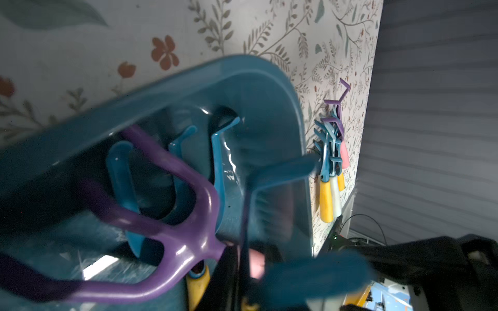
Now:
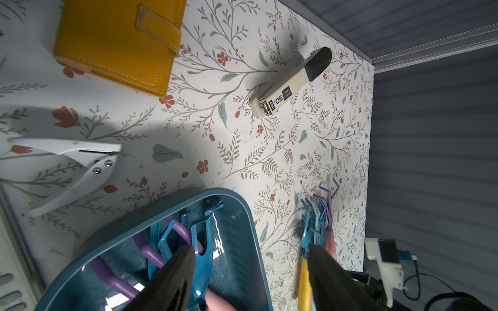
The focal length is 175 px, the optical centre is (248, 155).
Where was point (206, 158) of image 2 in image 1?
[169, 33]
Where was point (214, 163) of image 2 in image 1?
[189, 46]
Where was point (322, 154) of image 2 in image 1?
[337, 47]
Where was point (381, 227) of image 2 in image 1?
[374, 137]
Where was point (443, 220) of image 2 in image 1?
[443, 117]
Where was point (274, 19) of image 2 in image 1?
out of view
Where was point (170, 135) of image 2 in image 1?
out of view
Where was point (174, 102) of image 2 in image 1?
out of view
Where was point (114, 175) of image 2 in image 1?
out of view
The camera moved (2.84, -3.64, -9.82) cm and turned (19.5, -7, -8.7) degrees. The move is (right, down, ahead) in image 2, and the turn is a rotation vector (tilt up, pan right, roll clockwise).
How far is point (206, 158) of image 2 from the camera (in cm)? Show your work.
Match in image 1: (169, 33)
Lens distortion: small, but non-square pixels can throw off triangulation
Depth by eye: about 21.8 cm
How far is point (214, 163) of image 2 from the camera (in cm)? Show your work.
Match in image 1: (189, 46)
Lens distortion: small, but non-square pixels can throw off triangulation
Depth by eye: about 22.5 cm
